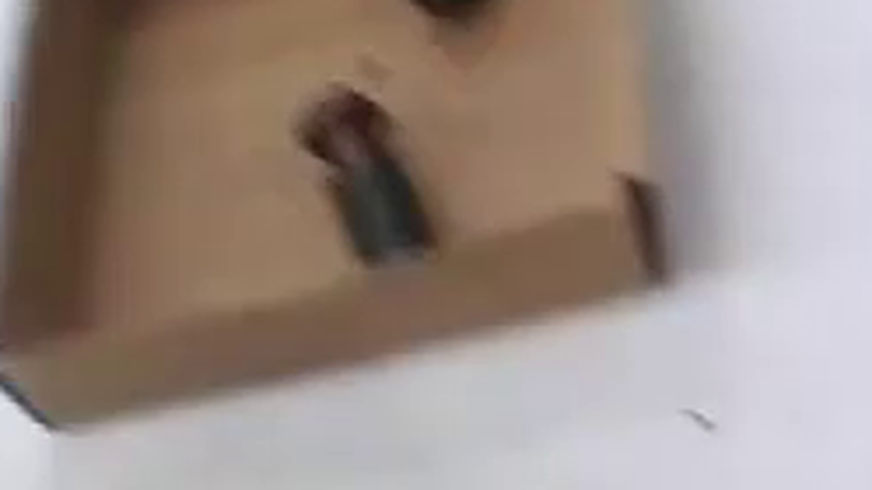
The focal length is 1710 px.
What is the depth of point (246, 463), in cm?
38.6
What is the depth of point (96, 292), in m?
0.432
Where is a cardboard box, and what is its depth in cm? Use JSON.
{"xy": [169, 260], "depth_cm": 43.0}
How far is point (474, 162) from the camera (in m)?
0.415
